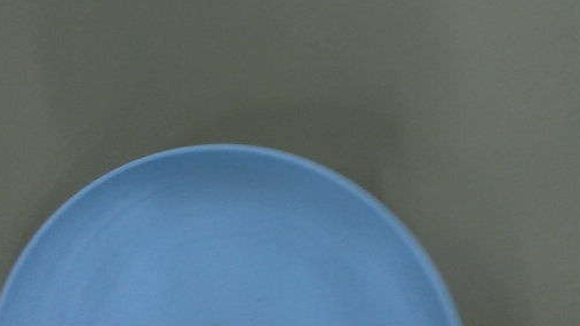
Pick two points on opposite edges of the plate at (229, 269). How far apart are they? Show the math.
Real size ≈ 18.9 cm
Edge pixels: (16, 264), (431, 264)
Size in pixels = 431 − 16 = 415 px
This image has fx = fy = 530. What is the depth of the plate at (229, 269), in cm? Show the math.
Distance from the camera = focal length × real size ÷ size in pixels = 530 × 18.9 ÷ 415 = 24.1 cm
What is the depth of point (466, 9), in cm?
25.4
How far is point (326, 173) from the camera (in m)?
0.23
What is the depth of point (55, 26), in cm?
27.3
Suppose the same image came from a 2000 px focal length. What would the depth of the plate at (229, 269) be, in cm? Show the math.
Distance from the camera = focal length × real size ÷ size in pixels = 2000 × 18.9 ÷ 415 = 91.1 cm
